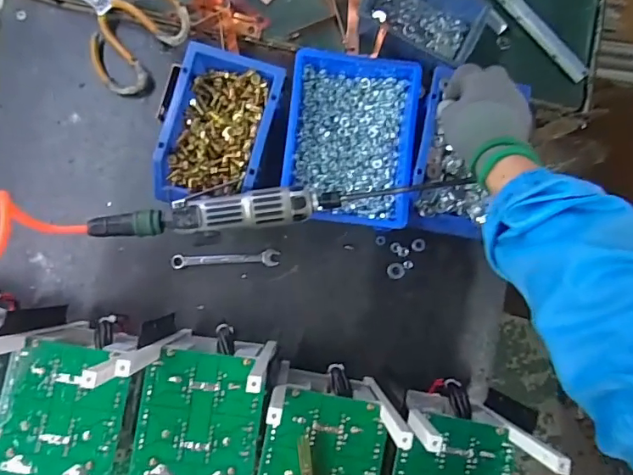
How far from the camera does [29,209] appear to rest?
57.2 centimetres

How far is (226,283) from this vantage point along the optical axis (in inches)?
23.15

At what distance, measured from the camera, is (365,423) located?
45.0 cm

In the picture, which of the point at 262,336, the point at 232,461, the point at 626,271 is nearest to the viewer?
the point at 626,271

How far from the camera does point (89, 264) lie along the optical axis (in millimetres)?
582

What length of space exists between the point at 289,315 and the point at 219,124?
24.3 cm

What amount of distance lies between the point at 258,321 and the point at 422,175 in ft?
0.856

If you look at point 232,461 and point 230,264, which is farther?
point 230,264

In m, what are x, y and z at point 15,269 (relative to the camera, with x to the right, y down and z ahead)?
(-0.360, 0.038, 0.574)

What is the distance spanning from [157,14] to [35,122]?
199 mm

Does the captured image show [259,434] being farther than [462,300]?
No

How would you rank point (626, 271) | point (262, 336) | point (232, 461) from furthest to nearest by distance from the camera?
point (262, 336)
point (232, 461)
point (626, 271)

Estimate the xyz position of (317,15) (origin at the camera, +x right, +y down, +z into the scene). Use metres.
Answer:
(0.002, -0.283, 0.612)

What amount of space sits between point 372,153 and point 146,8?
33.7 cm

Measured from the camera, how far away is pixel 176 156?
1.763 feet

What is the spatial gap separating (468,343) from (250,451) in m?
0.296

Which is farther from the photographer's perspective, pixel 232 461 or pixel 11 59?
pixel 11 59

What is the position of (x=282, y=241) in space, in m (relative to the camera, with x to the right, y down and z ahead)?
(-0.042, 0.005, 0.592)

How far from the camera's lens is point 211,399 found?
0.447 metres

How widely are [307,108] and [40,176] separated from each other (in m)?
0.333

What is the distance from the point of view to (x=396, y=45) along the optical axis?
0.593 meters

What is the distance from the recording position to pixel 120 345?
1.554 feet

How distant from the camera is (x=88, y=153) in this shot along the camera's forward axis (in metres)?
0.594
